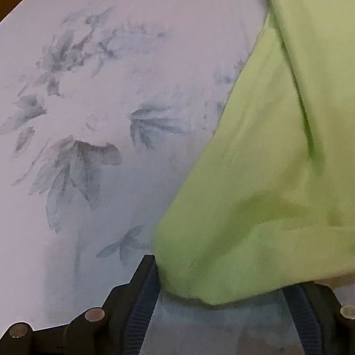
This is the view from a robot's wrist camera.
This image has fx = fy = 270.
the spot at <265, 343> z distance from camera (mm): 102
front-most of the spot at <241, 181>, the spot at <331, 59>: spot at <241, 181>
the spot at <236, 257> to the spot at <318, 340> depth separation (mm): 47
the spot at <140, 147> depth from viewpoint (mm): 159
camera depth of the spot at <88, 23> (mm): 243
